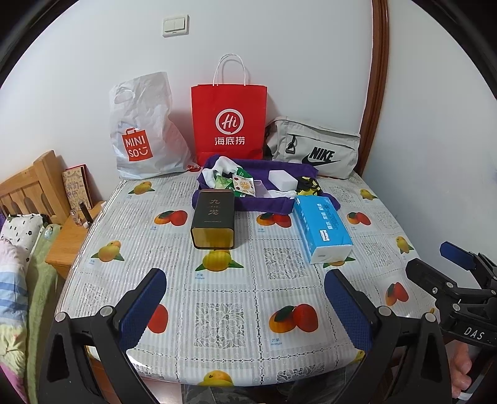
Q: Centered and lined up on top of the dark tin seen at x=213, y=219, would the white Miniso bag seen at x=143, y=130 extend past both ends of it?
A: yes
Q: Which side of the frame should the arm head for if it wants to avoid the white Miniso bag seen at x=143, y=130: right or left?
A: right
